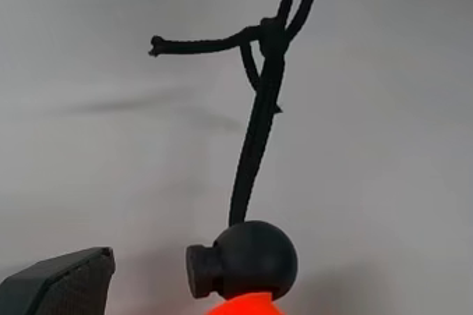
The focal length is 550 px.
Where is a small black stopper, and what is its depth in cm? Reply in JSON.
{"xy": [253, 259], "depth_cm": 9.8}
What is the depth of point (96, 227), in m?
0.116
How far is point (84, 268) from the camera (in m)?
0.091
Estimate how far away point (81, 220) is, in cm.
11.6
